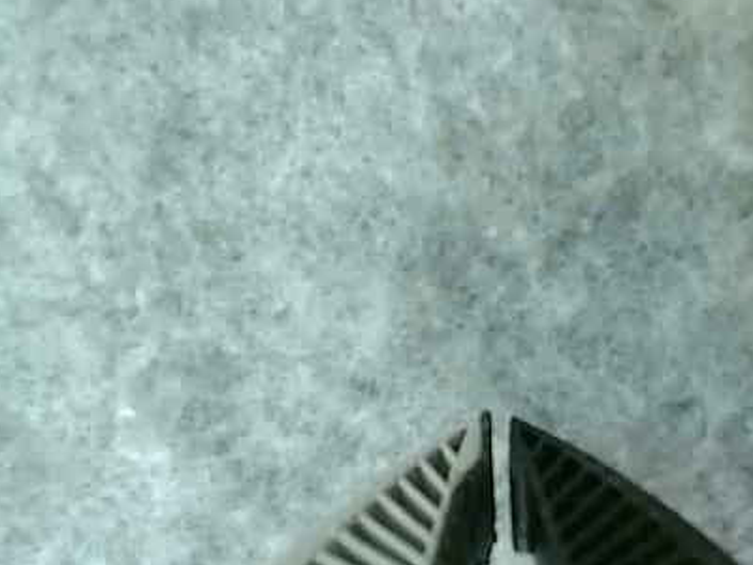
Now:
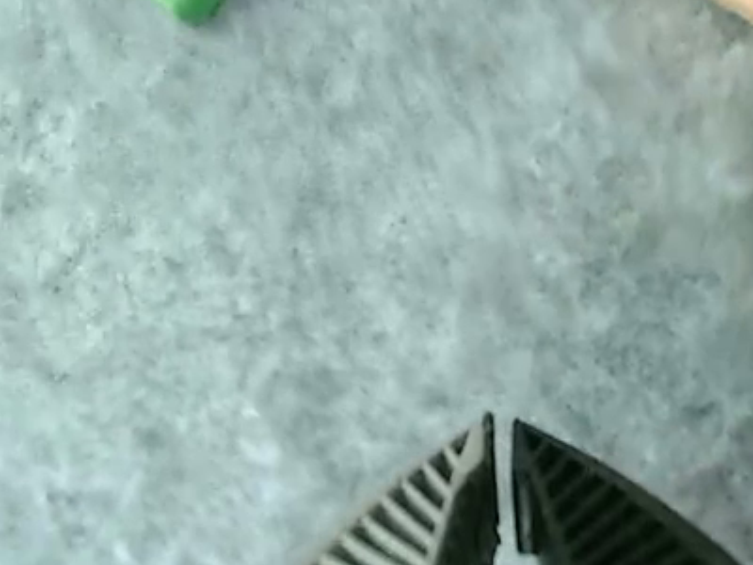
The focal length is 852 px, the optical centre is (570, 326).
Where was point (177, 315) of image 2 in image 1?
[5, 285]
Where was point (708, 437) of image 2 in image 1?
[689, 435]
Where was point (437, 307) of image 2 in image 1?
[358, 283]
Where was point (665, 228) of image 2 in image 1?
[645, 194]
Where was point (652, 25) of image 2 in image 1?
out of view
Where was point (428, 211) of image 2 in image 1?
[339, 163]
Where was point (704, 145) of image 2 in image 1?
[698, 90]
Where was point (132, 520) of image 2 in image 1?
out of view
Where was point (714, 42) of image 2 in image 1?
out of view
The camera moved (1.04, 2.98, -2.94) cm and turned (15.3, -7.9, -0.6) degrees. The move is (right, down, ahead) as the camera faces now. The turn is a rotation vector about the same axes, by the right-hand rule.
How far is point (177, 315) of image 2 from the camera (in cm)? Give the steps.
Same point in image 1: (5, 285)
Lens distortion: small
Without the rotation = (5, 285) rotated by (-15.3, 7.9, 0.6) degrees = (151, 505)
Parallax in y = 505 - 315 = 190 px
Pixels from centre = 505 - 326 = 179 px
Depth = (focal length · move down - pixels from centre · move ahead) / parallax = (852 · 2.98 - 179 · (-2.94)) / 190 = (2538.96 - (-526.26)) / 190 = 3065.22 / 190 = 16.1 cm
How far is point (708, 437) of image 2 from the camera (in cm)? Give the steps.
Same point in image 1: (689, 435)
Lens distortion: small
Without the rotation = (689, 435) rotated by (-15.3, 7.9, 0.6) degrees = (824, 690)
Parallax in y = 690 - 437 = 253 px
Pixels from centre = 690 - 326 = 364 px
Depth = (focal length · move down - pixels from centre · move ahead) / parallax = (852 · 2.98 - 364 · (-2.94)) / 253 = (2538.96 - (-1070.16)) / 253 = 3609.12 / 253 = 14.3 cm
